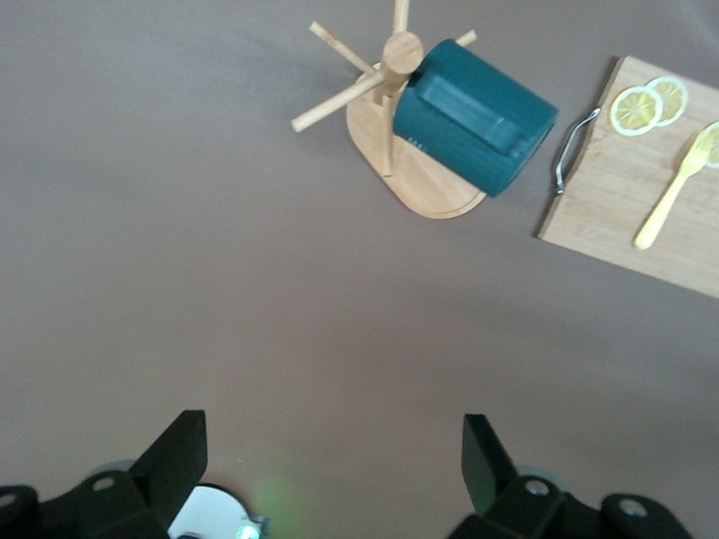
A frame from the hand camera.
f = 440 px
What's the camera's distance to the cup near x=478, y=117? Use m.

~0.274 m

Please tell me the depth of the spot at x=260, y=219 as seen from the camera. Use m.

~0.594 m

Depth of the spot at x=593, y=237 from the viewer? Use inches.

~23.1 in

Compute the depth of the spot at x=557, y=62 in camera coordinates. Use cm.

~53.6 cm

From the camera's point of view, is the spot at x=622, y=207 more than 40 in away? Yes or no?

No

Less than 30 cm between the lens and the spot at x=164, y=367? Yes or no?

No

